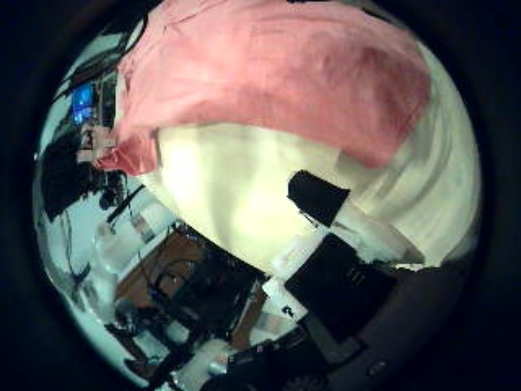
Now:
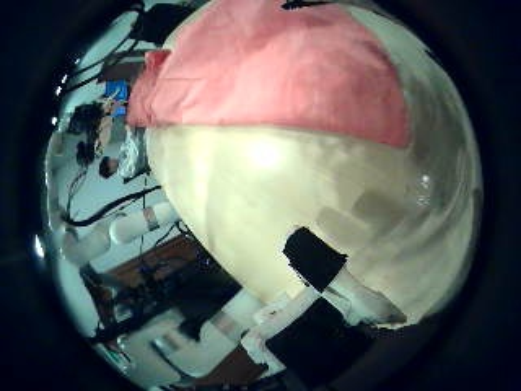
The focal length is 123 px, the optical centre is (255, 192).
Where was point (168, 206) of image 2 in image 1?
[159, 206]
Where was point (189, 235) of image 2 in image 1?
[191, 234]
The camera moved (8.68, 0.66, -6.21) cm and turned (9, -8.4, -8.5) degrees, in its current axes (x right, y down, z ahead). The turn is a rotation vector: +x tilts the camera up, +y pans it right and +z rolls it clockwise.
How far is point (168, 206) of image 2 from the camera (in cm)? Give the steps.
Same point in image 1: (159, 206)
Lens distortion: too large to triangulate
Estimated depth: about 42.5 cm
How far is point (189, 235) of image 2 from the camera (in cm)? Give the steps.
Same point in image 1: (191, 234)
Lens distortion: too large to triangulate
Estimated depth: about 54.8 cm
